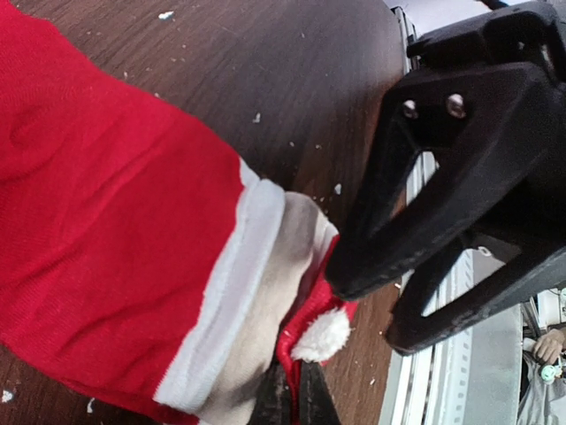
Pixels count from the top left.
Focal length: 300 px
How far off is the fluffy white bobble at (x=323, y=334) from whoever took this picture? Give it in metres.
about 0.088 metres
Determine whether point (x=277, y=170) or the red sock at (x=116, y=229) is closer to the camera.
the red sock at (x=116, y=229)
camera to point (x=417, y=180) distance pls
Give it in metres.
about 0.215 metres
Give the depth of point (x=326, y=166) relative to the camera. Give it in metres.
about 0.144 metres
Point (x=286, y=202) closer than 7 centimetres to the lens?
no
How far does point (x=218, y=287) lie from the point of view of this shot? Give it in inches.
about 3.3 inches
